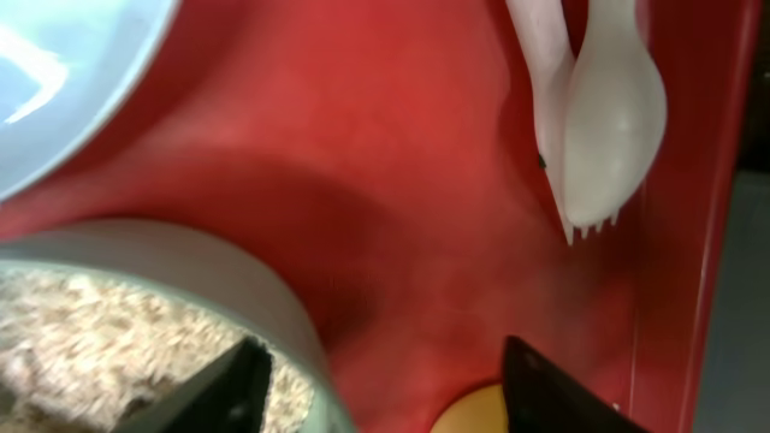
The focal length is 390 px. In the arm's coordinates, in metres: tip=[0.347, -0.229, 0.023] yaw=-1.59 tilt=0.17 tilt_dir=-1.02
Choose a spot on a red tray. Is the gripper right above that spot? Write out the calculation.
Red tray: at (319, 134)
Spot straight below the gripper: (369, 291)
Offset right in the image ≈ -0.014 m
Offset up in the image ≈ 0.050 m
Image right, in the arm's axes = (cos(yaw), sin(yaw)) = (cos(-1.59), sin(-1.59)) = (-0.019, -1.000)
Image up, in the arm's axes = (-sin(yaw), cos(yaw)) = (1.000, -0.019)
Move = offset right × image right + offset up × image up = -0.014 × (-0.019, -1.000) + 0.050 × (1.000, -0.019) = (0.050, 0.013) m
New position = tip + move = (0.347, -0.229) + (0.050, 0.013) = (0.397, -0.216) m
Distance to move = √(0.050² + 0.013²) = 0.052 m
Lined up (within 0.02 m)? 0.052 ≥ 0.02, so no
